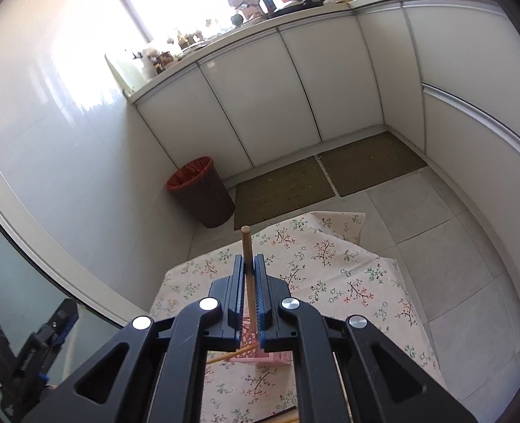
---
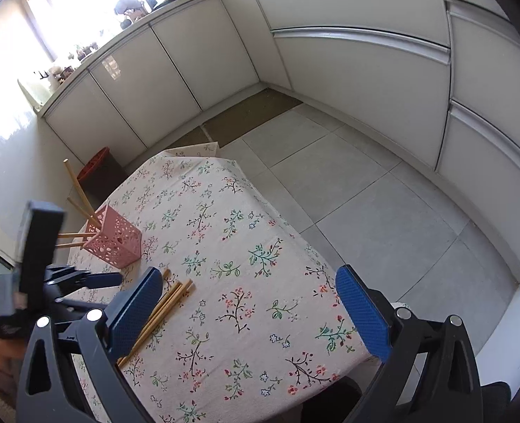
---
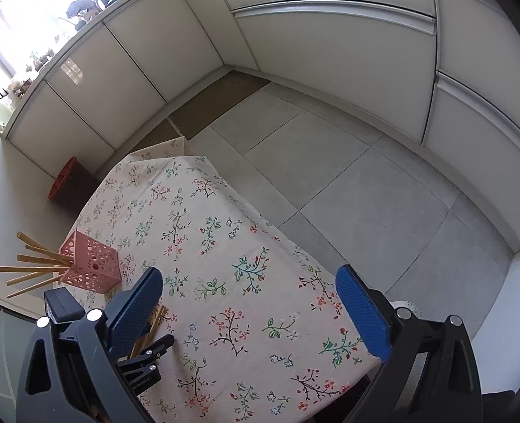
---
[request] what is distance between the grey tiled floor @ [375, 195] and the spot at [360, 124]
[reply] Estimated: 275 mm.
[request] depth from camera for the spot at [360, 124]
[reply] Its depth is about 617 mm.
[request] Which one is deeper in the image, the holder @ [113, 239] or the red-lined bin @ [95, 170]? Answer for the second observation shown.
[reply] It's the red-lined bin.
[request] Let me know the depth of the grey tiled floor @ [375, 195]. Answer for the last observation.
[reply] Roughly 497 mm.
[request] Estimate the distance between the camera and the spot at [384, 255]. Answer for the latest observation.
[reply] Looks like 426 mm.
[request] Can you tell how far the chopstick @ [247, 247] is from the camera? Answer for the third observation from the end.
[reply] Roughly 121 mm from the viewpoint.
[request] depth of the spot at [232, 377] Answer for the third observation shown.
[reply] The depth is 186 mm.
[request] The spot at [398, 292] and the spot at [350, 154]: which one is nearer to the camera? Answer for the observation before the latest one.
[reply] Going with the spot at [398, 292].
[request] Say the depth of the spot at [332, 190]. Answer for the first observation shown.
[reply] Roughly 951 mm.
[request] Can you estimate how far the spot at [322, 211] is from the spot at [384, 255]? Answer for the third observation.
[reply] About 194 mm, straight-line.
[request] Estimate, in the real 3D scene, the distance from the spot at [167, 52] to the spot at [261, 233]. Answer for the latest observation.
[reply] About 1130 mm.
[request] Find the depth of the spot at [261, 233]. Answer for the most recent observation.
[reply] That's 267 mm.
